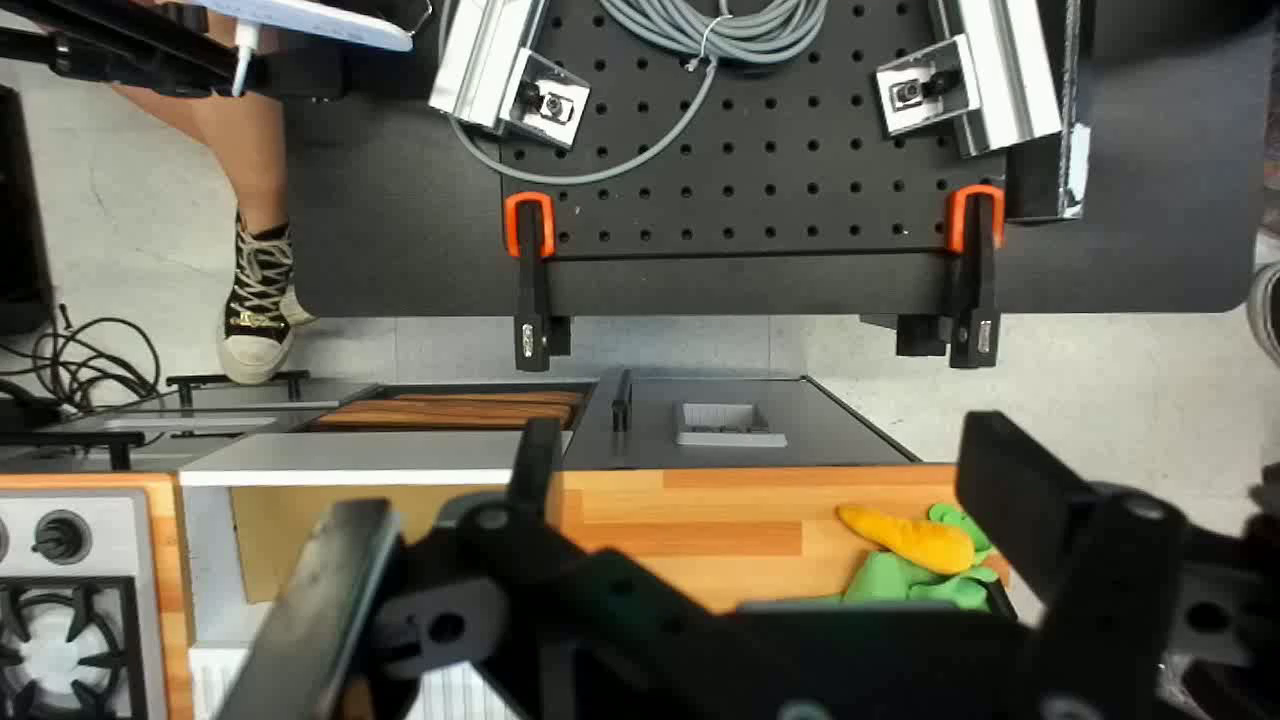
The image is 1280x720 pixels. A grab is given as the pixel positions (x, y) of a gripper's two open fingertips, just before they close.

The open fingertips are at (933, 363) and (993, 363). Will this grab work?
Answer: No

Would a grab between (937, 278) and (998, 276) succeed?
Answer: Yes

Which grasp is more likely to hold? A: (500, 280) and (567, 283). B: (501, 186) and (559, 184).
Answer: A

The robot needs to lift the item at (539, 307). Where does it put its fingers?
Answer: [[503, 286], [562, 284]]

